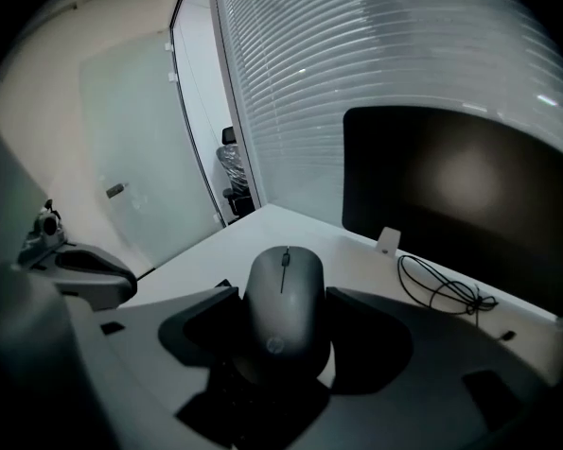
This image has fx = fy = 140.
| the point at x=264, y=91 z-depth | 31 centimeters. |
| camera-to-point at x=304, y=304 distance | 9 centimeters. |
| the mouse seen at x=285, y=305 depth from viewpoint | 8 centimeters. |
